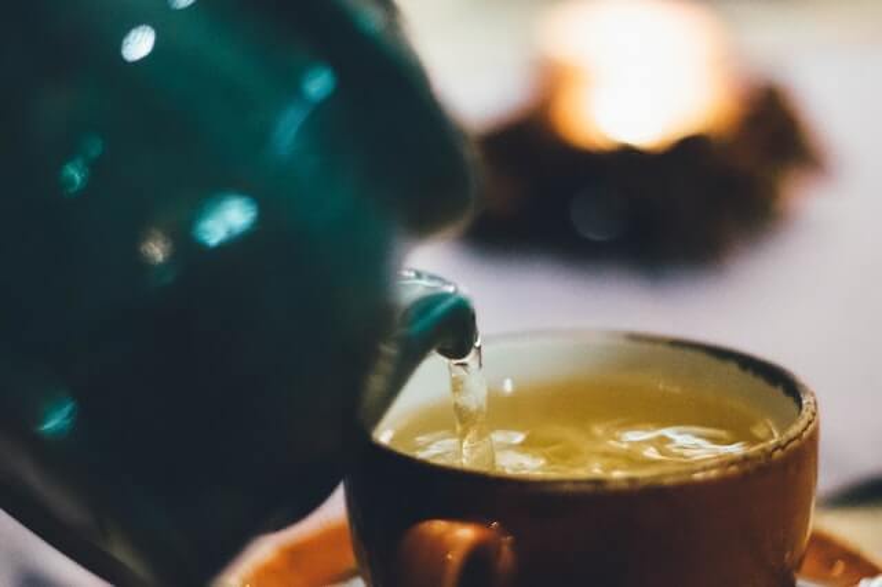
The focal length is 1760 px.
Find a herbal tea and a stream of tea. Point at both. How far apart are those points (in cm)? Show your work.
Herbal tea: pixel (589, 429), depth: about 38.1 cm
Stream of tea: pixel (472, 411), depth: about 36.5 cm
Offset across the image: about 2.6 cm
Depth offset = 38.1 - 36.5 = 1.6 cm
Total distance = sqrt(offset across the image^2 + depth offset^2) = sqrt(2.6^2 + 1.6^2) = 3.1 cm
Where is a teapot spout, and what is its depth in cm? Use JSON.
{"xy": [418, 338], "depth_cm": 30.9}
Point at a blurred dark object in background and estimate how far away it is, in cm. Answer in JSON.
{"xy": [642, 186], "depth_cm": 67.2}
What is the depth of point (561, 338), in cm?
39.1
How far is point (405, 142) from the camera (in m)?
0.299
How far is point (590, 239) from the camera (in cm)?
63.7
